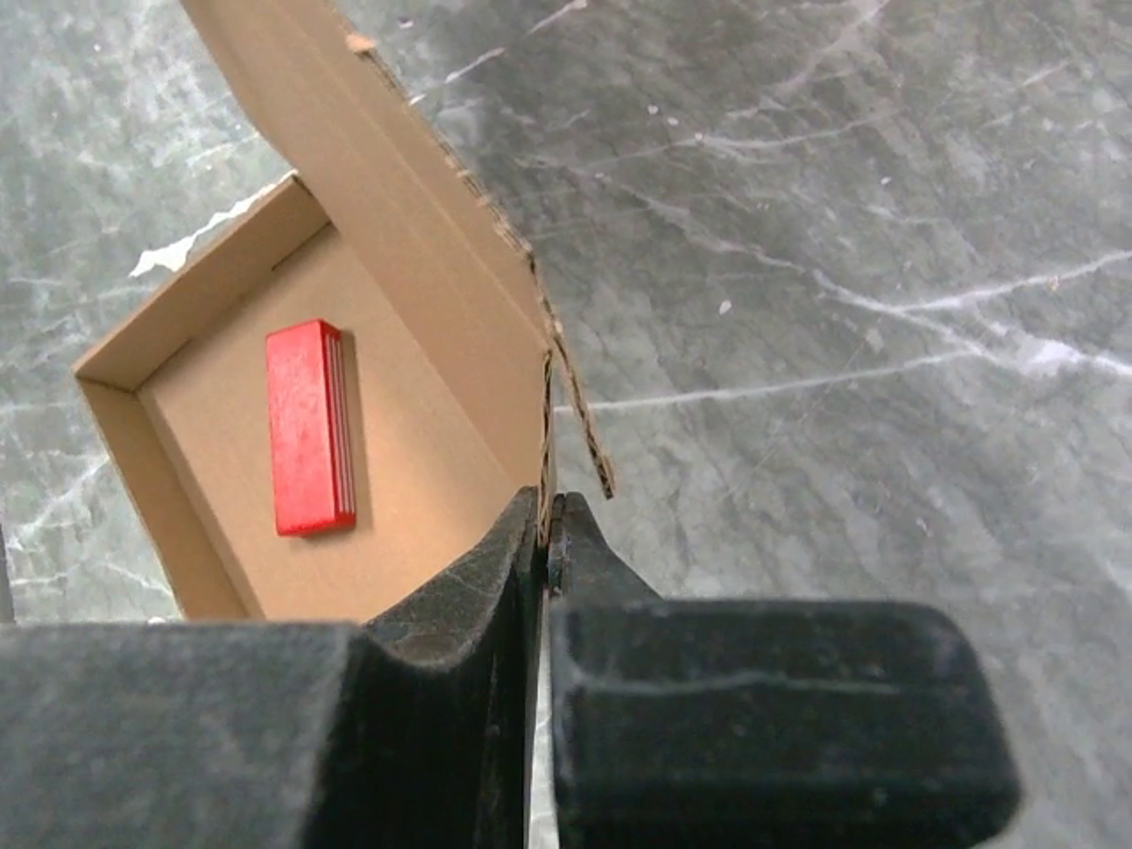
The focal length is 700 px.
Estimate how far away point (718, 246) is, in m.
0.269
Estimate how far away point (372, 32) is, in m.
0.337
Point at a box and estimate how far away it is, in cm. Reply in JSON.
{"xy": [443, 441], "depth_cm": 27.9}
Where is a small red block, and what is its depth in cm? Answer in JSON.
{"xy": [312, 476], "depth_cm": 27.6}
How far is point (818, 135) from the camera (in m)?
0.269
